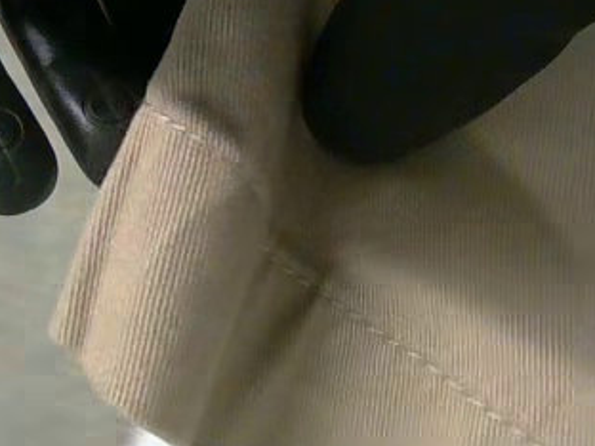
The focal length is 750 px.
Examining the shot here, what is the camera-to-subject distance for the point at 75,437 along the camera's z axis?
62.5 centimetres

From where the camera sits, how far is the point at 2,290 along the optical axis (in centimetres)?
58.8

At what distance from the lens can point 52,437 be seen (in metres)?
0.618

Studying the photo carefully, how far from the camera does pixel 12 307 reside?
0.593 m

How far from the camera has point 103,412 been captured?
631mm
